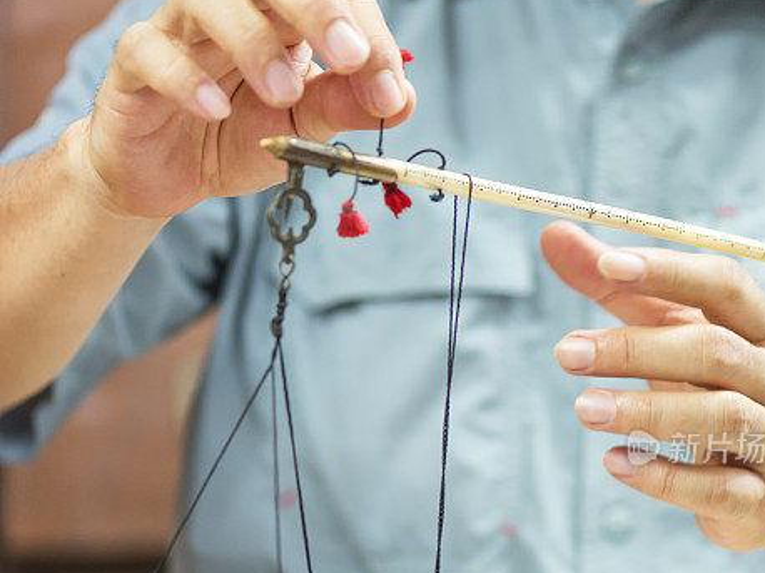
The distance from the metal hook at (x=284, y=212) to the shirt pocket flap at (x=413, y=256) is 163 millimeters.
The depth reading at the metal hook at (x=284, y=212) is 755 millimeters.
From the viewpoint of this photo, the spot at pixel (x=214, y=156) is 808 millimeters away.
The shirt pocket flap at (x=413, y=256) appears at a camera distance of 912 millimeters.
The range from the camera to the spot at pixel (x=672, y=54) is 924 millimeters.
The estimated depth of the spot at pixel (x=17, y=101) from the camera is 946 millimeters.
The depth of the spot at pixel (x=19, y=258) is 852 millimeters.
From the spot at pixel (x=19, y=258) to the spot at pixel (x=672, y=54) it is 313 millimeters.
